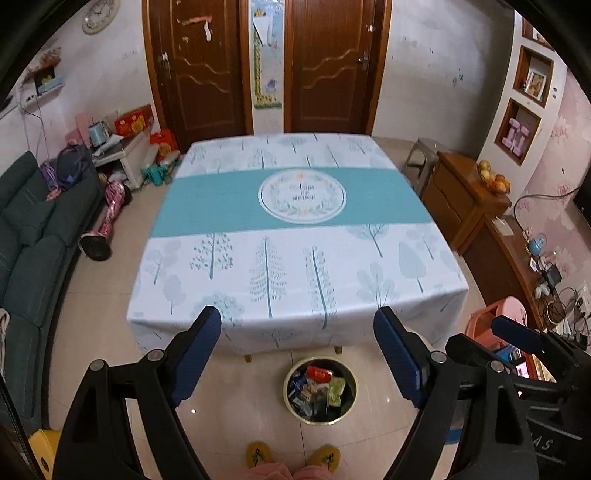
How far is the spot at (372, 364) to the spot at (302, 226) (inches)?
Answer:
30.2 in.
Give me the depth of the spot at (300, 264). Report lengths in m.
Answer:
0.396 m.
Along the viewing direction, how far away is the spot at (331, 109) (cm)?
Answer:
203.1 cm.
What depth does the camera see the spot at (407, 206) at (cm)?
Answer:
50.9 cm.
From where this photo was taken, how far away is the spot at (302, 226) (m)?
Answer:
0.454 m.
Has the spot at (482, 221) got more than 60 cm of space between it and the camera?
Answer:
Yes.
